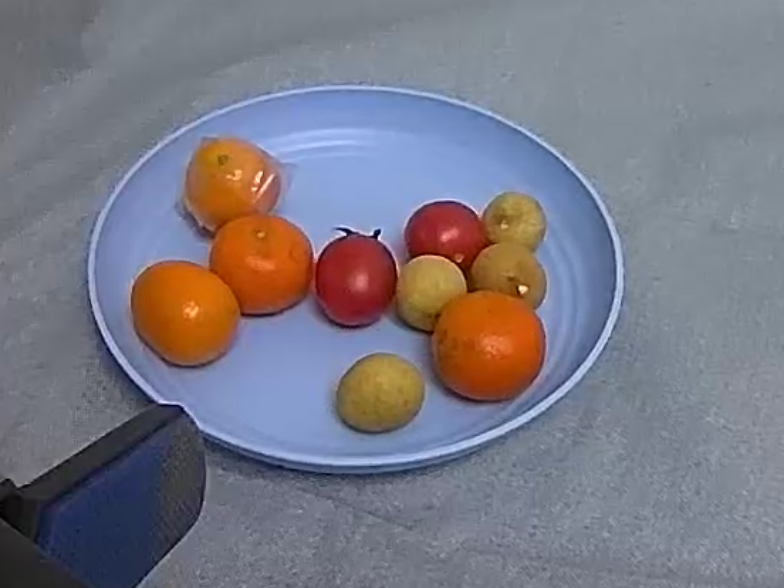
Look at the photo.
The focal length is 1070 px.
From this photo, how wide is the blue plate? No need to be exact.
0.19 meters
Which object lies further away from the lens, the blue plate or the orange seen at x=185, y=310?
the blue plate
Compute the depth of the round yellow fruit seen at x=429, y=284 in camera coordinates. No need to be exact.
0.37 meters
